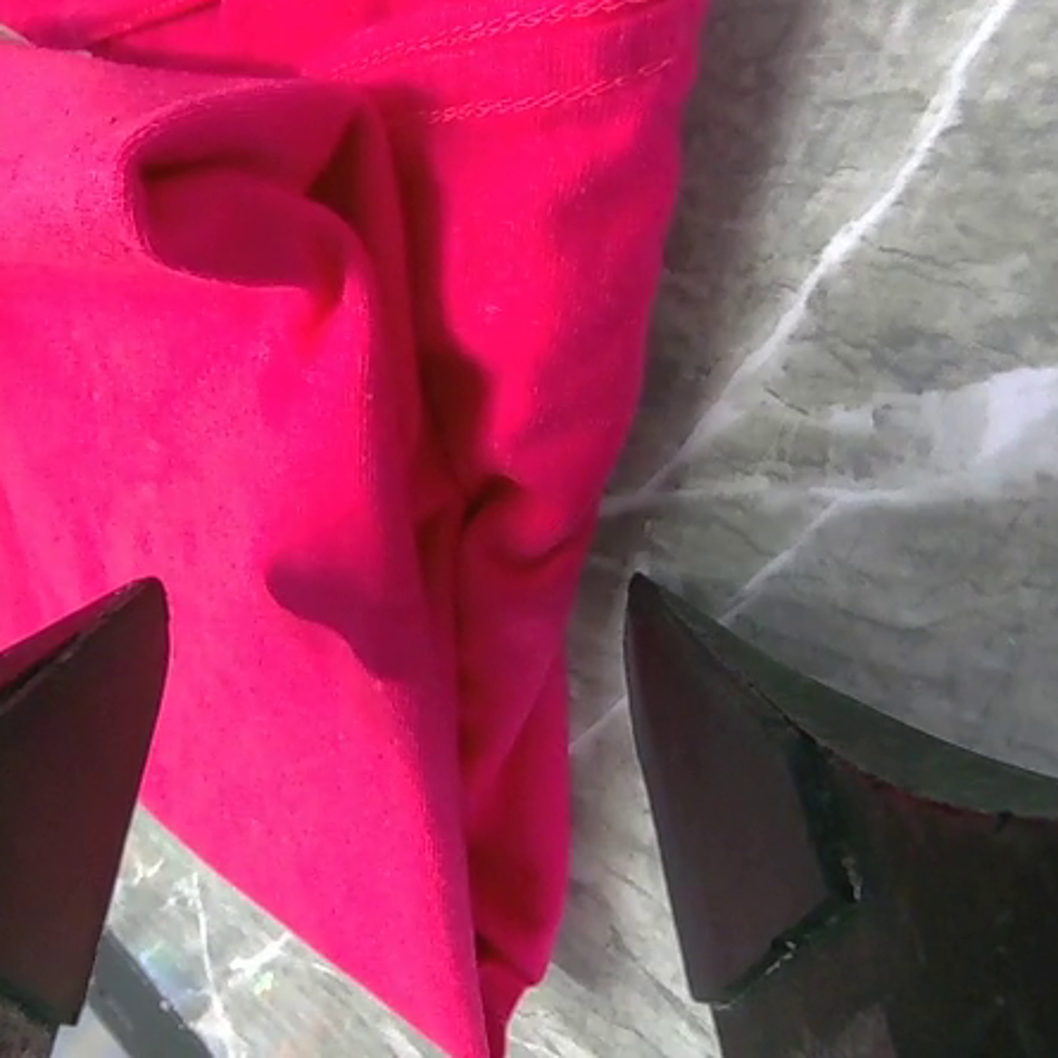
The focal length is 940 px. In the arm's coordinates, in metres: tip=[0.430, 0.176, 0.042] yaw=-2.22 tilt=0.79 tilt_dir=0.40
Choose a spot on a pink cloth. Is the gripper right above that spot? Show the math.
Pink cloth: pixel (276, 255)
Going straight down, the gripper lands at: (392, 598)
Gap right in the picture: about 0.002 m
Gap up in the picture: about 0.060 m
Picture right, in the arm's axes = (cos(yaw), sin(yaw)) = (cos(-2.22), sin(-2.22)) = (-0.605, -0.797)
Picture up, in the arm's axes = (-sin(yaw), cos(yaw)) = (0.797, -0.605)
Move = gap right * picture right + gap up * picture up = 0.002 * (-0.605, -0.797) + 0.060 * (0.797, -0.605) = (0.047, -0.038) m
Target = tip + move = (0.430, 0.176) + (0.047, -0.038) = (0.477, 0.138) m
Length of the move = sqrt(0.047^2 + (-0.038)^2) = 0.060 m
Lined up (within 0.02 m)? 0.060 >= 0.02, so no
